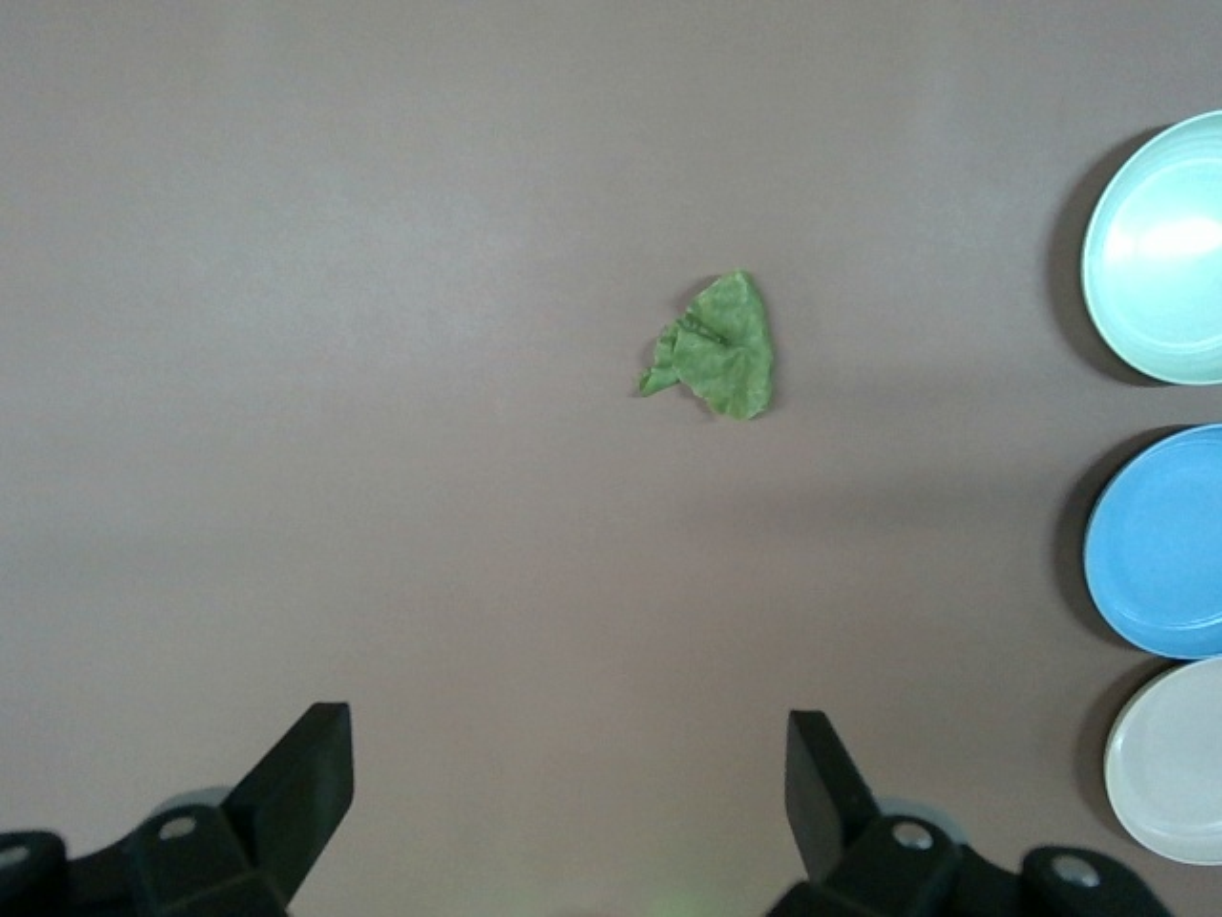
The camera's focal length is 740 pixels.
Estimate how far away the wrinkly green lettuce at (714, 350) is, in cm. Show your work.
True size ≈ 9.9 cm
Edge pixels: (703, 397), (734, 271)
Size in pixels = √((734 - 703)² + (397 - 271)²) = 130 px
Depth = focal length · true size / size in pixels = 740 · 9.9 / 130 = 56.4 cm
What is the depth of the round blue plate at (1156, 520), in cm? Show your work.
True size ≈ 17.5 cm
Edge pixels: (1153, 446), (1153, 652)
Size in pixels = 652 - 446 = 206 px
Depth = focal length · true size / size in pixels = 740 · 17.5 / 206 = 62.9 cm
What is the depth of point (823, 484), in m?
0.61
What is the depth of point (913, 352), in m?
0.59
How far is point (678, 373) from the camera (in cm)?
58.8
